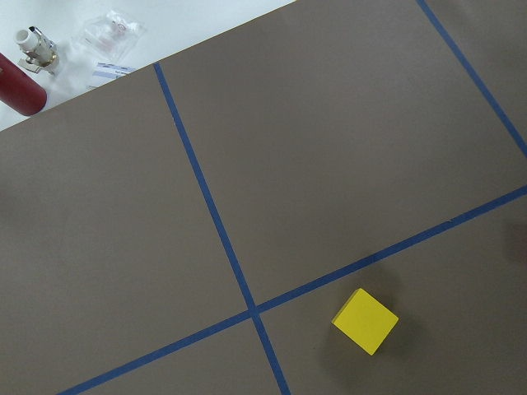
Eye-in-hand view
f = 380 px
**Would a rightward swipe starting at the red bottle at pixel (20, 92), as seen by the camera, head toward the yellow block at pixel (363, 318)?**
Yes.

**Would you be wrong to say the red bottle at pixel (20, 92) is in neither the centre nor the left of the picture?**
Yes.

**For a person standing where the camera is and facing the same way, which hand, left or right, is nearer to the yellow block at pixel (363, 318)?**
Right.

